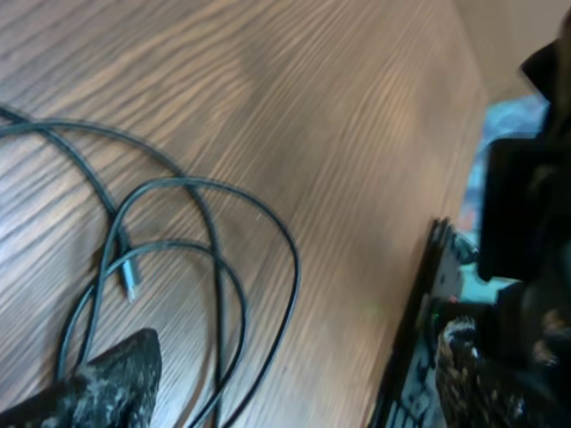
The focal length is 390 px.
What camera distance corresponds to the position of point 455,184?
1.938ft

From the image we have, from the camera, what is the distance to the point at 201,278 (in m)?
0.26

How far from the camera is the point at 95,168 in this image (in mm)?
224

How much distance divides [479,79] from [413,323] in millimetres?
562

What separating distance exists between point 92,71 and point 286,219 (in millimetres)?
172

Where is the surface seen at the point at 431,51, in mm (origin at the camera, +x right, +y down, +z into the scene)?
(225, -250, 583)

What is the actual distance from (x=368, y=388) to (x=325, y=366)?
0.235ft

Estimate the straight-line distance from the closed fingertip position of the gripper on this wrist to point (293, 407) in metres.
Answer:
0.24

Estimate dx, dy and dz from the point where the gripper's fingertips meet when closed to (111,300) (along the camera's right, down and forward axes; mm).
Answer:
(-101, 14, 126)

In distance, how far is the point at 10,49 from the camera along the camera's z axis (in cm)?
20.1

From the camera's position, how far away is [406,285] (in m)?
0.45

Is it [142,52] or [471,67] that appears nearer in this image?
[142,52]

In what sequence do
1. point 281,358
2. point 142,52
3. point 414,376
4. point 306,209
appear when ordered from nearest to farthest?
point 142,52
point 281,358
point 306,209
point 414,376

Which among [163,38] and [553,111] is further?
[163,38]

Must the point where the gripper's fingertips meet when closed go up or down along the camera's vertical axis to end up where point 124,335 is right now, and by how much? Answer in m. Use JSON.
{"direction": "down", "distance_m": 0.035}

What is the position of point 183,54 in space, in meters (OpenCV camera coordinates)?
(-0.071, -0.112, 0.273)

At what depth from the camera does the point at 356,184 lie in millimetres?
402

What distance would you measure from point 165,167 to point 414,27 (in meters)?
0.46

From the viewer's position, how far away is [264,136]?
318mm

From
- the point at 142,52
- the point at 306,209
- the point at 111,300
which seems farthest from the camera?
the point at 306,209

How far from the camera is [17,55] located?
20.3 centimetres

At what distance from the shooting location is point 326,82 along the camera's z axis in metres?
0.39

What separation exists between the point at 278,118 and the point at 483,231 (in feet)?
0.78

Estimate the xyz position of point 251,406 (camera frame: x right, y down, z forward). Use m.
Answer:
(-0.024, 0.139, 0.279)

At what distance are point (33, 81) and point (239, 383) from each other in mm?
224

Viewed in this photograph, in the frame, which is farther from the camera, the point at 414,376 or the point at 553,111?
the point at 414,376

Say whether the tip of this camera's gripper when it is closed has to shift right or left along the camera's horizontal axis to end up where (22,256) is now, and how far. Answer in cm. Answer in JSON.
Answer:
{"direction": "left", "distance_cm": 13.3}
